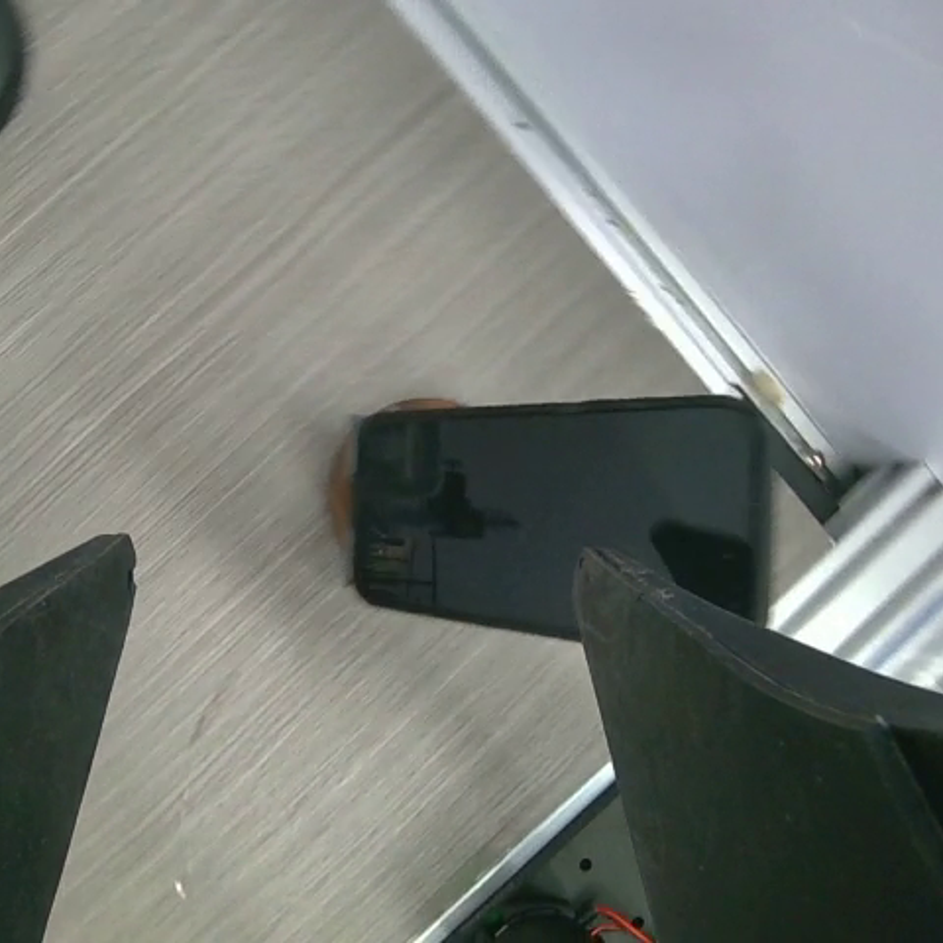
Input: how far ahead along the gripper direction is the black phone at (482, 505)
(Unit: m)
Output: 0.075
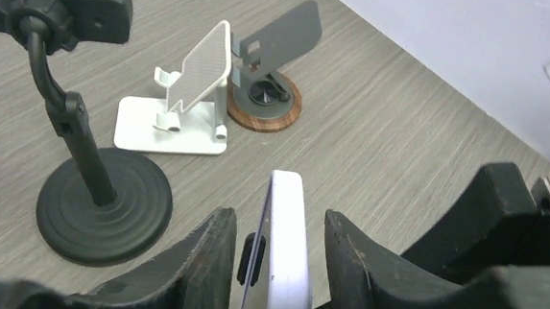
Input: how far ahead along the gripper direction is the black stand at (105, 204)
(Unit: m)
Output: 0.106
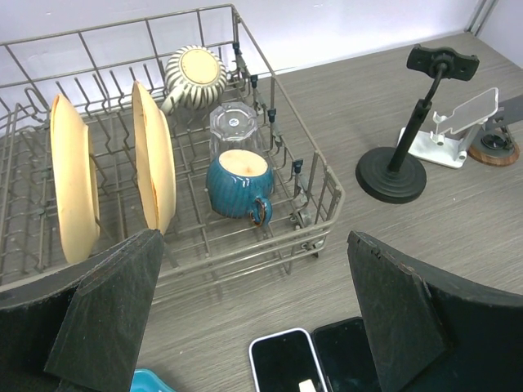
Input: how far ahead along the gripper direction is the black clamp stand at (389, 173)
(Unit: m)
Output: 0.275
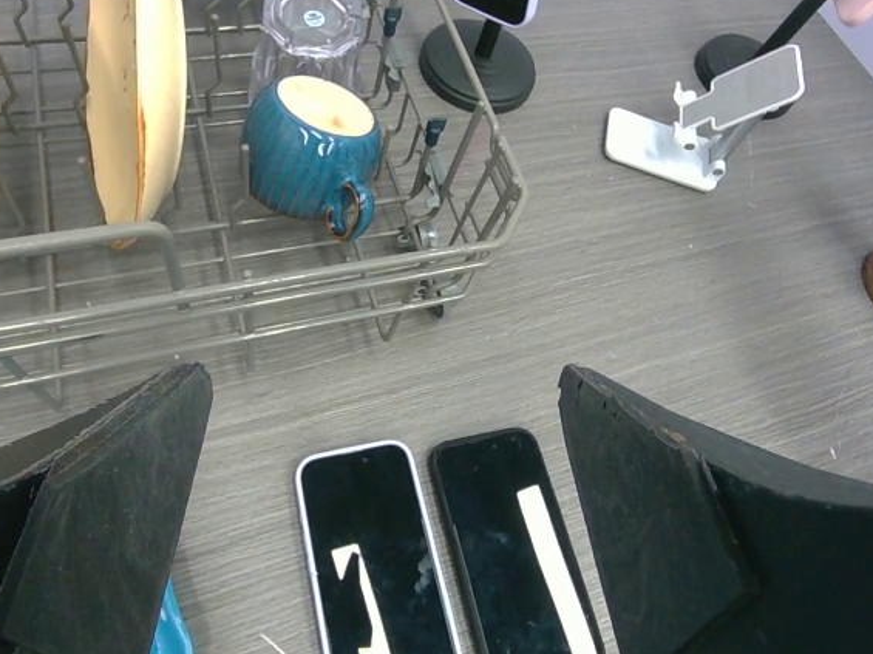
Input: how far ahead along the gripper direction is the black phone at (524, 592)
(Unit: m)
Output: 0.015
